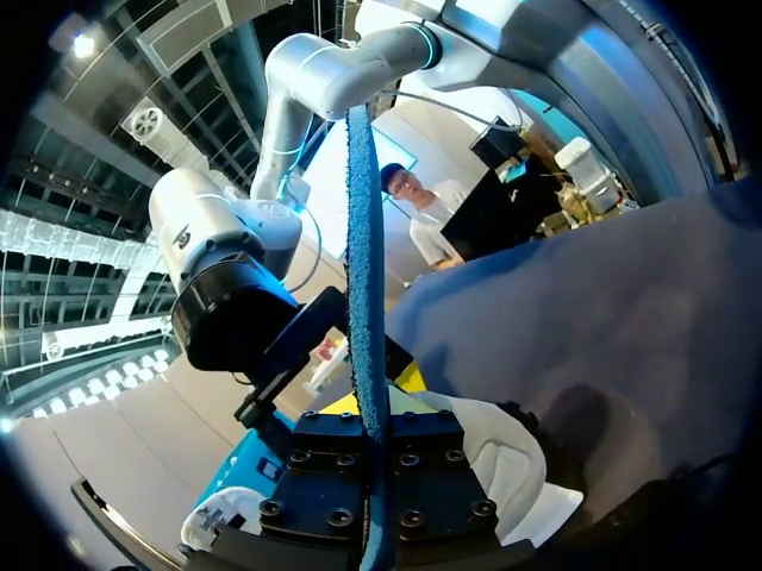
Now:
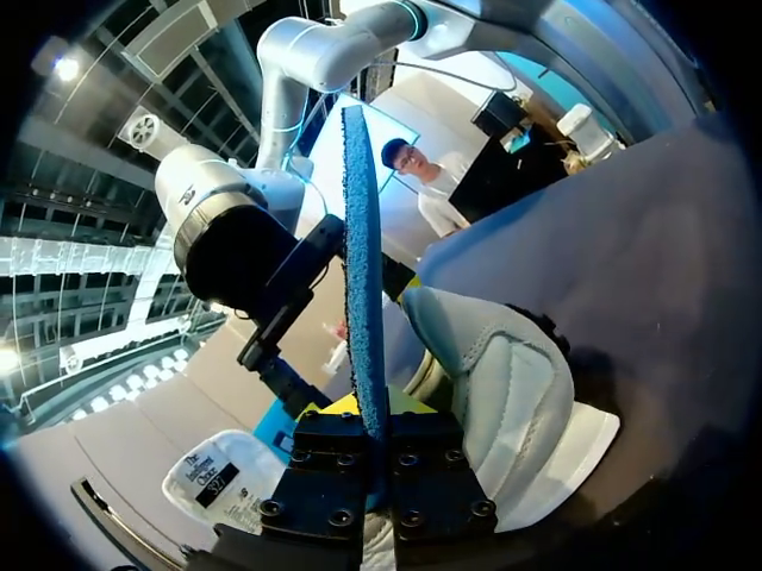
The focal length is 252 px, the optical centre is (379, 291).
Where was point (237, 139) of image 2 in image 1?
[236, 143]
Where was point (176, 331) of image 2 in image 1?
[159, 331]
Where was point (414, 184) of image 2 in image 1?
[408, 209]
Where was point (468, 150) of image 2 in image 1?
[464, 178]
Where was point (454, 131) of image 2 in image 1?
[452, 157]
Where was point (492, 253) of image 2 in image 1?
[482, 302]
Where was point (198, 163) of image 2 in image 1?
[195, 197]
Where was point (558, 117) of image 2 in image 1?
[557, 148]
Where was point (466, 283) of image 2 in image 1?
[454, 329]
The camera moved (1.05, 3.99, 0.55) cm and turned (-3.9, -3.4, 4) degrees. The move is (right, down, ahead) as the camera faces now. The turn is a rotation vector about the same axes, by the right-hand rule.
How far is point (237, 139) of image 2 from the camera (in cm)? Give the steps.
In image 1: (236, 143)
Lens distortion: too large to triangulate
Depth: about 440.9 cm
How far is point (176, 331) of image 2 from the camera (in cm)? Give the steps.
In image 1: (159, 331)
Lens distortion: too large to triangulate
Depth: about 536.0 cm
